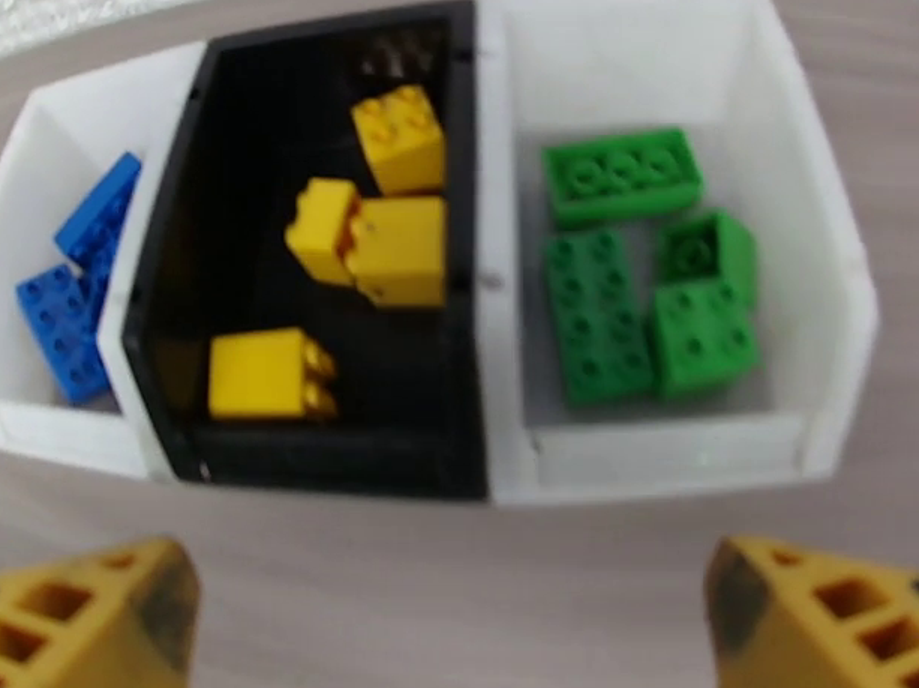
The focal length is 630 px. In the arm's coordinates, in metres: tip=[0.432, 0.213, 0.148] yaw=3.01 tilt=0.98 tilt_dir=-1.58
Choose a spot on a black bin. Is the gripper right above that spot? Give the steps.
Black bin: at (164, 306)
Going straight down, the gripper lands at: (532, 579)
Offset right in the image ≈ -0.117 m
Offset up in the image ≈ 0.085 m
Image right, in the arm's axes = (cos(yaw), sin(yaw)) = (cos(3.01), sin(3.01)) = (-0.991, 0.131)
Image up, in the arm's axes = (-sin(yaw), cos(yaw)) = (-0.131, -0.991)
Move = offset right × image right + offset up × image up = -0.117 × (-0.991, 0.131) + 0.085 × (-0.131, -0.991) = (0.105, -0.100) m
Goal = tip + move = (0.432, 0.213) + (0.105, -0.100) = (0.537, 0.113) m
Length of the move = √(0.105² + (-0.100)²) = 0.145 m
Lined up (within 0.02 m)? 0.145 ≥ 0.02, so no
